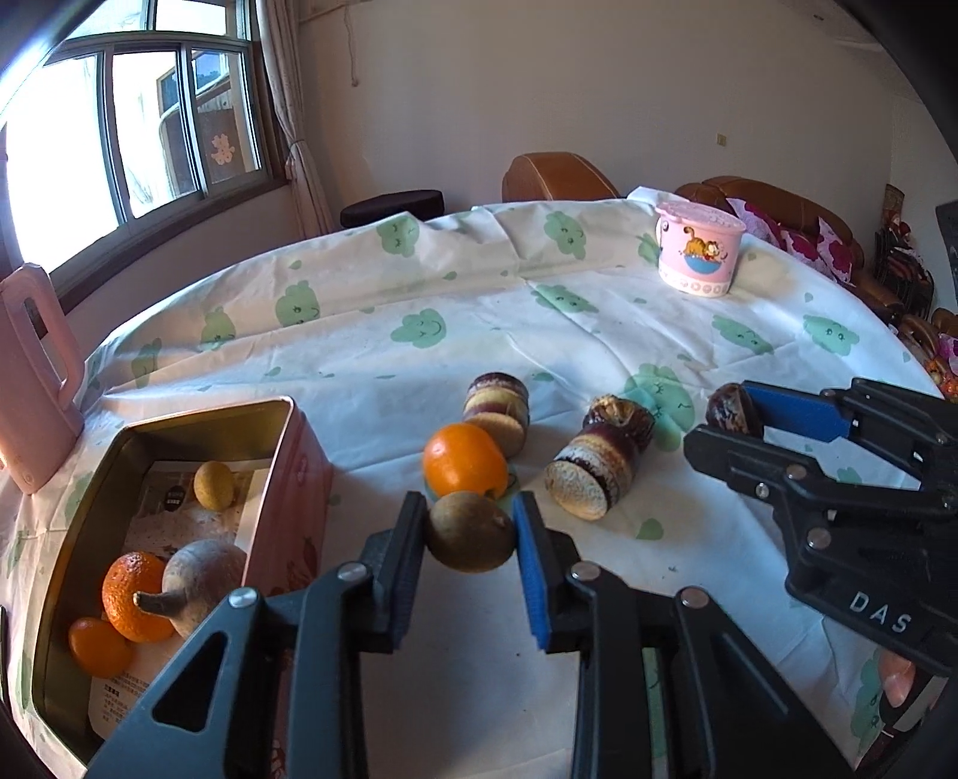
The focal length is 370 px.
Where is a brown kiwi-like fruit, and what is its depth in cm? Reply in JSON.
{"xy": [470, 534], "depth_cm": 10.0}
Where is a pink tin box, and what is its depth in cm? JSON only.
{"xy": [700, 239], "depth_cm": 26.9}
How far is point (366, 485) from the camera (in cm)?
17.4
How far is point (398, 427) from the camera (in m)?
0.200
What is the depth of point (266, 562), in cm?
10.3
